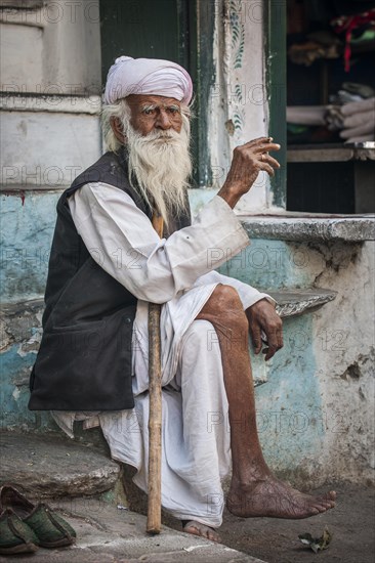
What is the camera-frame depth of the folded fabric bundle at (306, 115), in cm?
774.2
